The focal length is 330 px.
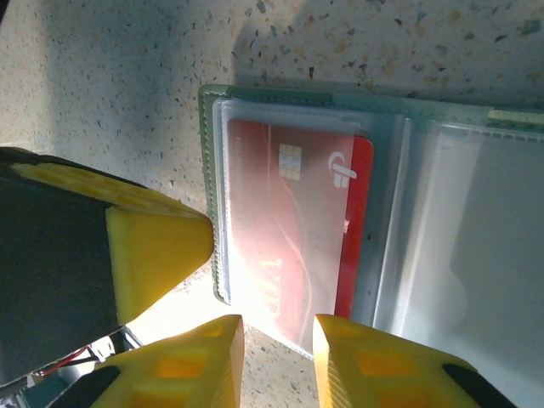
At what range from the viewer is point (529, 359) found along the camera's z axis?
82mm

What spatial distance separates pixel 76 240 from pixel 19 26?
0.27m

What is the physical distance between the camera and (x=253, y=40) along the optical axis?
11.7cm

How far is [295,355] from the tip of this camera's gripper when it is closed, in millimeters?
72

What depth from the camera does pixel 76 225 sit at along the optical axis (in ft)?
0.29

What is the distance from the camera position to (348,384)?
0.188ft

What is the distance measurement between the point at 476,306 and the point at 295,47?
93 mm

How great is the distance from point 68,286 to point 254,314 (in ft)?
0.26

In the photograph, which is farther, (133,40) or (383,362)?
(133,40)

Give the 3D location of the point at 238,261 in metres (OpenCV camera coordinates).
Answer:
(-0.015, 0.023, 0.143)

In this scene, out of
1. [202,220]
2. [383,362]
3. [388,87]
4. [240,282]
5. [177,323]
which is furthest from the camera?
[177,323]

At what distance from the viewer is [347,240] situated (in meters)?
0.10

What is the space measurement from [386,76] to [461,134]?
0.03 metres

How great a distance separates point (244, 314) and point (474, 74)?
12.8 cm

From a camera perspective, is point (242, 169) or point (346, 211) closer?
point (346, 211)

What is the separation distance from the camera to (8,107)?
0.35m

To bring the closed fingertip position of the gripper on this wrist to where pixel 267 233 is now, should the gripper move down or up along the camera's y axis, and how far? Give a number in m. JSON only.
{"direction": "up", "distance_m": 0.025}

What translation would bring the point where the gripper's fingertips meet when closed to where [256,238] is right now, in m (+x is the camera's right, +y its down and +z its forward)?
(-0.008, -0.023, 0.037)

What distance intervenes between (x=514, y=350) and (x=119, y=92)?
21.0 centimetres

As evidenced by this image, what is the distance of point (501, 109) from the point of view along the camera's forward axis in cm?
7.6

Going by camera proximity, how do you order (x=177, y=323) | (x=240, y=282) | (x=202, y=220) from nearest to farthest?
(x=202, y=220) < (x=240, y=282) < (x=177, y=323)

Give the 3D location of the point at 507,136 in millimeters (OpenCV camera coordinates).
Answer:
(52, -16, 73)

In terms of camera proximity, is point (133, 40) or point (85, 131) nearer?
point (133, 40)

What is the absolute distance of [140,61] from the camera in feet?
0.54

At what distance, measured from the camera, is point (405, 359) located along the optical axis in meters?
0.07

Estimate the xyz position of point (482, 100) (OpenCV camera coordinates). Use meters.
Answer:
(0.050, -0.025, 0.078)

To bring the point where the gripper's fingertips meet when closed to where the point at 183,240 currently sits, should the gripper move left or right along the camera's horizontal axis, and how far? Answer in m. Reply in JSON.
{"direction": "left", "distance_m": 0.030}
